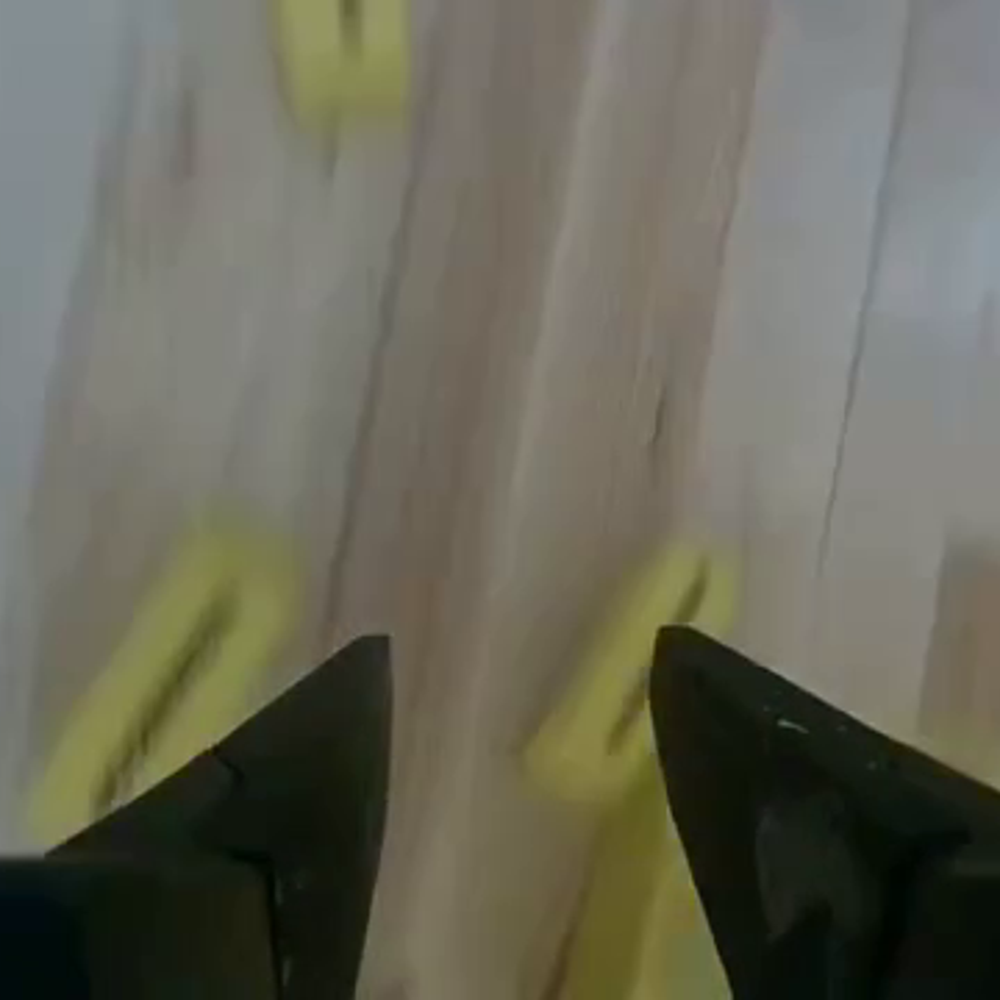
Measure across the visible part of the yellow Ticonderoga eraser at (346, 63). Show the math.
True size ~ 2.5 cm
Endpoints: (281, 63), (406, 63)
Size in pixels = 406 - 281 = 125 px
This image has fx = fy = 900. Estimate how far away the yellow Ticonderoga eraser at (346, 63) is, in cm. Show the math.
Depth = focal length * true size / size in pixels = 900 * 2.5 / 125 = 18.0 cm
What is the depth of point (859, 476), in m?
0.227
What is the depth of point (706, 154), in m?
0.206
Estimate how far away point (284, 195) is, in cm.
16.7
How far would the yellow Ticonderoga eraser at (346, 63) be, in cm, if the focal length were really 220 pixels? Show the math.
Depth = focal length * true size / size in pixels = 220 * 2.5 / 125 = 4.4 cm
